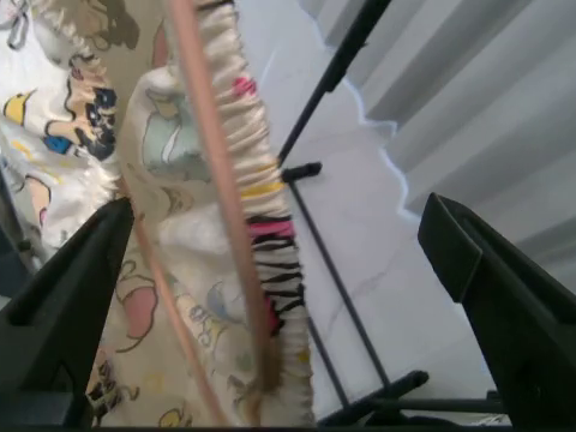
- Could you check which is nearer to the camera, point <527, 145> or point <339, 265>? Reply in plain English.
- Point <527, 145> is nearer.
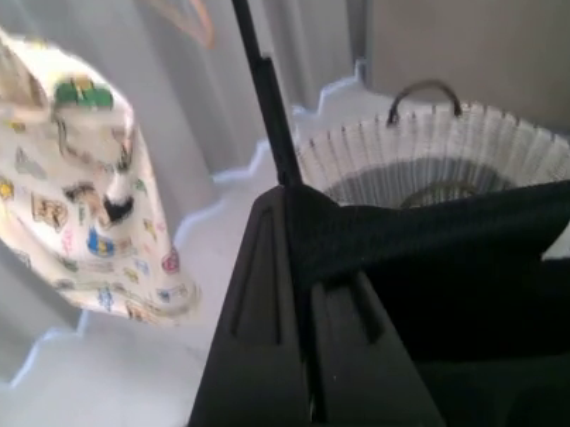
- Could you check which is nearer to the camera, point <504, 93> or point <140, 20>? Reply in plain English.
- Point <140, 20> is nearer.
